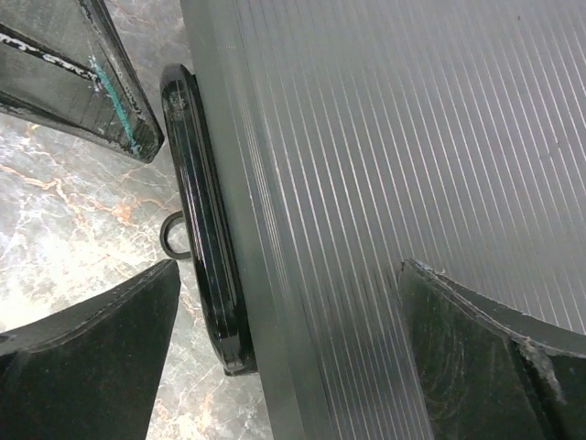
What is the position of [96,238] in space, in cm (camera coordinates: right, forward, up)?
(-12.0, 24.2, -1.2)

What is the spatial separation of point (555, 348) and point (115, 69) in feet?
0.506

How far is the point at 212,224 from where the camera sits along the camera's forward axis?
15.7 cm

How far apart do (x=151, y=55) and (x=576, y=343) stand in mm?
273

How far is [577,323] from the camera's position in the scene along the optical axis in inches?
6.03

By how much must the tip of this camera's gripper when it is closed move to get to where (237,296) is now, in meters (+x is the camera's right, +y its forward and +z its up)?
(-0.020, 0.005, -0.013)

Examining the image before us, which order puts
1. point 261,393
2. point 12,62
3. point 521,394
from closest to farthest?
point 521,394
point 12,62
point 261,393

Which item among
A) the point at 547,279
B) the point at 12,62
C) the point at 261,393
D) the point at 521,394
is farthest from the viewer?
the point at 261,393

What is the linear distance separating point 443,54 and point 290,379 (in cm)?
14.4

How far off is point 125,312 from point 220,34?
0.116 meters

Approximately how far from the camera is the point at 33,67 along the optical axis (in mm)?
136

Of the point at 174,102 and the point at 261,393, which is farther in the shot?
the point at 261,393

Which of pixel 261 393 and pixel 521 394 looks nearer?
pixel 521 394

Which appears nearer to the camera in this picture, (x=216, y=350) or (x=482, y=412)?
(x=482, y=412)

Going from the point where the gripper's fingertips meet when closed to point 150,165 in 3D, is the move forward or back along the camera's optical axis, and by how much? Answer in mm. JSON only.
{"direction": "forward", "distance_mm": 101}

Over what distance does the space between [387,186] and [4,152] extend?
0.238 m

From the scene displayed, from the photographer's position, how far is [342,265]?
0.486 ft

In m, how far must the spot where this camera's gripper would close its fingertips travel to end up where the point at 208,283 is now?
0.032

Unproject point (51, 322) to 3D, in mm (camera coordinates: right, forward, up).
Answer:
(-53, 86, -22)

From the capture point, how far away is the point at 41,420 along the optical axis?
2.60 inches

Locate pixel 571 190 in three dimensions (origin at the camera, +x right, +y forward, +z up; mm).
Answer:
(115, 162, 12)

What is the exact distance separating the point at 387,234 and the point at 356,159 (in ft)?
0.104

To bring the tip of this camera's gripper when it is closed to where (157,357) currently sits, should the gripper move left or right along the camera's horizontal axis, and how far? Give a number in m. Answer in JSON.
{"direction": "left", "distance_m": 0.039}

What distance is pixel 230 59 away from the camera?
0.519 ft

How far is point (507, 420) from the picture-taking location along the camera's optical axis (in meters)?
0.072

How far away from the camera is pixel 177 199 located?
248 mm

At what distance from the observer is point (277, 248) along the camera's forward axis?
0.484ft
